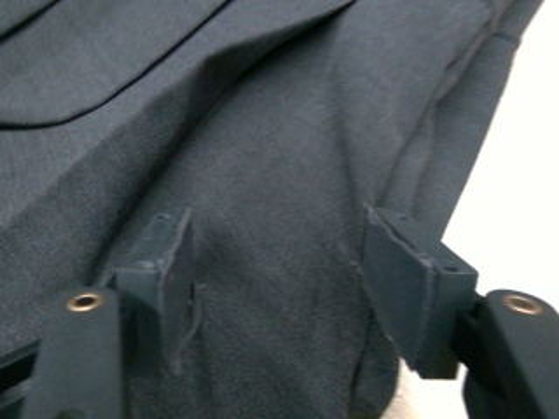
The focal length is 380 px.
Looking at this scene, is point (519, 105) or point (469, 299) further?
point (519, 105)

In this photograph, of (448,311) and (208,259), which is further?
(208,259)

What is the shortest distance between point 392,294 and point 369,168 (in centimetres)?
5.0

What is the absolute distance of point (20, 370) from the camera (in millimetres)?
59

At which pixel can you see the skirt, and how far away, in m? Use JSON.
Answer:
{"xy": [224, 112], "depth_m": 0.153}

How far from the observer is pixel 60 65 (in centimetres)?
15.7

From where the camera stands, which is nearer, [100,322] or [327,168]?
[100,322]

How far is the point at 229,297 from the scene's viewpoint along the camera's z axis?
0.358 ft

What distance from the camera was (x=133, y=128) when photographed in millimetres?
120

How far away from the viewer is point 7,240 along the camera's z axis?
0.10 meters

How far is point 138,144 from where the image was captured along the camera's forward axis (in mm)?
119

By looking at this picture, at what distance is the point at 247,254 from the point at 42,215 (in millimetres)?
61

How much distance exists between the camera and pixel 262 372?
9.8 cm

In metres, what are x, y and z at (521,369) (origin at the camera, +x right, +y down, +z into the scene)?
(0.034, 0.023, 0.057)

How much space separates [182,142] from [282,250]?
59 mm

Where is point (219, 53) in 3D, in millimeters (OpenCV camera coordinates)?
(-23, -60, 143)

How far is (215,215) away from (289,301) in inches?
1.41

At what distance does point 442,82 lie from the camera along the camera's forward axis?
0.15m
